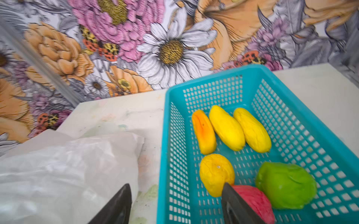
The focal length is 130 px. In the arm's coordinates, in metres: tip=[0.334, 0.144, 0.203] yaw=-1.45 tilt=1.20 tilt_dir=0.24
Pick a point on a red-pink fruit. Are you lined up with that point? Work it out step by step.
Red-pink fruit: at (254, 202)
Going straight down, the gripper lands at: (206, 217)
Error right in the picture ≈ 0.083 m
Error up in the picture ≈ 0.015 m
Picture right, in the arm's axes = (cos(yaw), sin(yaw)) = (cos(-1.45), sin(-1.45)) = (0.121, -0.993)
Picture up, in the arm's axes = (-sin(yaw), cos(yaw)) = (0.993, 0.121)
Move = error right * picture right + error up * picture up = 0.083 * (0.121, -0.993) + 0.015 * (0.993, 0.121) = (0.025, -0.081) m
Goal = tip + move = (0.334, 0.144) + (0.025, -0.081) = (0.359, 0.063) m
Length of the move = sqrt(0.025^2 + (-0.081)^2) = 0.085 m
Lined up (within 0.02 m)? 0.085 >= 0.02, so no
